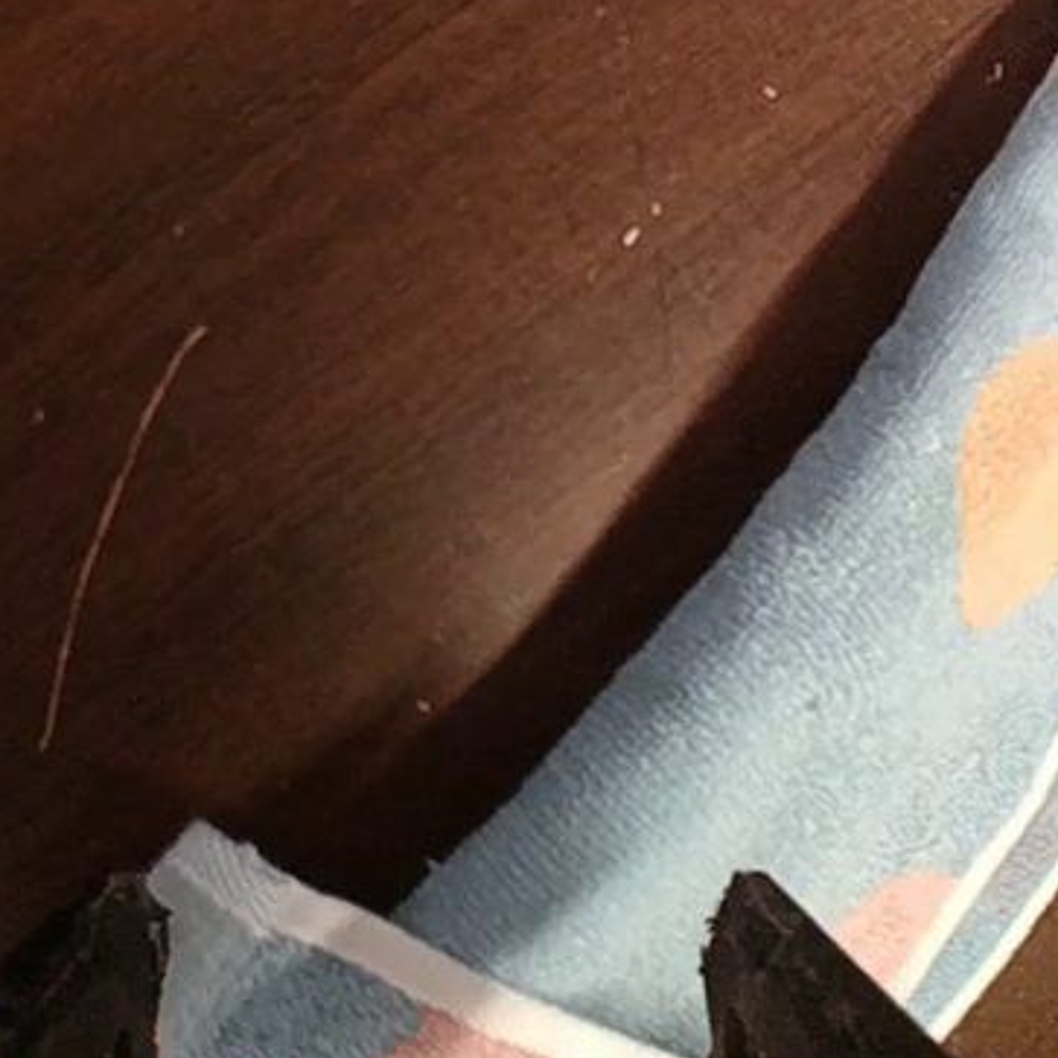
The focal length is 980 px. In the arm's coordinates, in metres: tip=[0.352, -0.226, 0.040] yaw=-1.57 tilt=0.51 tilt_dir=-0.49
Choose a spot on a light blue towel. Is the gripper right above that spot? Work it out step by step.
Light blue towel: at (966, 619)
Going straight down, the gripper lands at: (374, 833)
Error right in the picture ≈ 0.083 m
Error up in the picture ≈ 0.026 m
Picture right, in the arm's axes = (cos(yaw), sin(yaw)) = (cos(-1.57), sin(-1.57)) = (0.001, -1.000)
Picture up, in the arm's axes = (-sin(yaw), cos(yaw)) = (1.000, 0.001)
Move = error right × picture right + error up × picture up = 0.083 × (0.001, -1.000) + 0.026 × (1.000, 0.001) = (0.026, -0.083) m
Goal = tip + move = (0.352, -0.226) + (0.026, -0.083) = (0.378, -0.309) m
Distance to move = √(0.026² + (-0.083)²) = 0.087 m
Lined up (within 0.02 m)? 0.087 ≥ 0.02, so no
